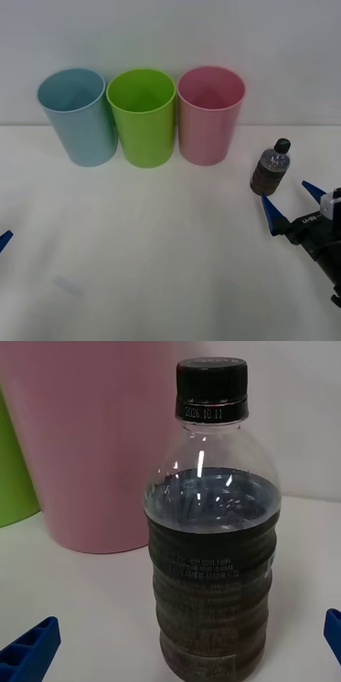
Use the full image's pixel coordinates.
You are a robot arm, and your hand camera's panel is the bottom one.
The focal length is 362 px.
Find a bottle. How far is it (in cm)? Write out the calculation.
Location: (212, 538)
Opposite edges: (148, 523), (276, 523)
Apparent size = 276 − 148 = 128 px
Physical size ≈ 6.1 cm
Depth = focal length × physical size / apparent size = 362 × 6.1 / 128 = 17.3 cm
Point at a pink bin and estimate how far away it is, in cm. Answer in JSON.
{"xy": [89, 400], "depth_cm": 26.5}
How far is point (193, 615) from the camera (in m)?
0.186
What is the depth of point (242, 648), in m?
0.203
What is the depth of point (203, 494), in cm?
15.9
